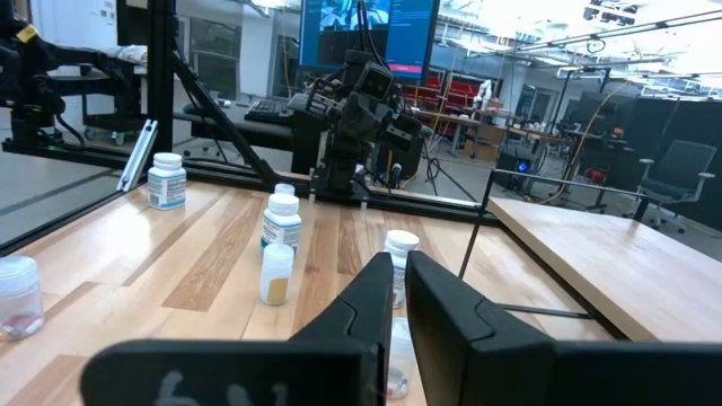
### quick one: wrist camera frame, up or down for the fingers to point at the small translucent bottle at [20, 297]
Down.

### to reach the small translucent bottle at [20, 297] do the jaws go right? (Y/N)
N.

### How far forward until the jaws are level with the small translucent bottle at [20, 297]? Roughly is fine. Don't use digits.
Thirteen centimetres.

